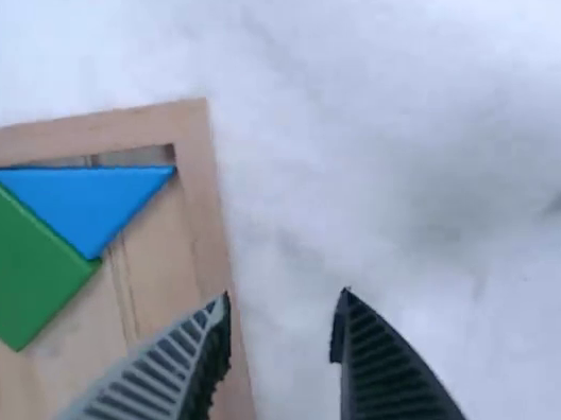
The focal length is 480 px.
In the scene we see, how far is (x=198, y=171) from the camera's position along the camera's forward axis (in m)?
0.128

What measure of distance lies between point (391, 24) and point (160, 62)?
60mm

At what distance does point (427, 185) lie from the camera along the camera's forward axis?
134 mm

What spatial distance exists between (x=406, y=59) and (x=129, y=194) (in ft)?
0.265

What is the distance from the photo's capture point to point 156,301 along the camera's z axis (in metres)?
0.138

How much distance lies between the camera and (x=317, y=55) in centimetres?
12.6

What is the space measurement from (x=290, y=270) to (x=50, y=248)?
0.067m

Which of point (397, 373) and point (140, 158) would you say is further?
point (140, 158)

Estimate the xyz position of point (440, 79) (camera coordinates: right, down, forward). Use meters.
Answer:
(0.041, -0.034, 0.128)

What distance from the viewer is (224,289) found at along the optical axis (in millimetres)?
137

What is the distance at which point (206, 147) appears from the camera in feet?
0.419

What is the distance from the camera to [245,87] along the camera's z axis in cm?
12.7

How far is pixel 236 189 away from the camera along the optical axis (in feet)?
0.435

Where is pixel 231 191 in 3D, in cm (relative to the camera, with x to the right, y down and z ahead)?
(-1.4, -0.5, 13.3)

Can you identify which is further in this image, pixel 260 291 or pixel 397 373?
pixel 260 291

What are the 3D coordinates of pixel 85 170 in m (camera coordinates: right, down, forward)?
(-0.052, -0.011, 0.126)

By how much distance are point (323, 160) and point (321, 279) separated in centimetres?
3.4

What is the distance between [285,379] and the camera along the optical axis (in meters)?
0.145

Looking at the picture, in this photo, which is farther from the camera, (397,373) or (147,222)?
(147,222)

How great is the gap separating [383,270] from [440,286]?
0.017 meters

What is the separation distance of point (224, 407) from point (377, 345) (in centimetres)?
6.3
